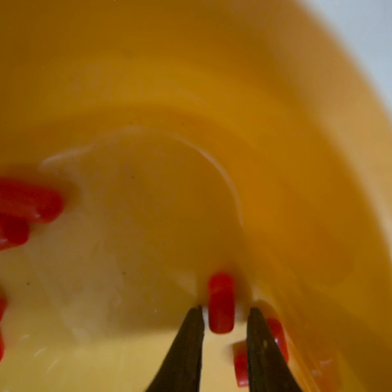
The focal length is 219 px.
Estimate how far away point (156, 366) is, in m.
0.101
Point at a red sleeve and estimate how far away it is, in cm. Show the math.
Location: (221, 294)
Edge pixels: (208, 303), (235, 303)
Size in pixels = 235 − 208 = 27 px
True size ≈ 1.1 cm
Depth = focal length × true size ÷ size in pixels = 219 × 1.1 ÷ 27 = 8.9 cm
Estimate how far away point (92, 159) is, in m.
0.078
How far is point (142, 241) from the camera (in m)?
0.086
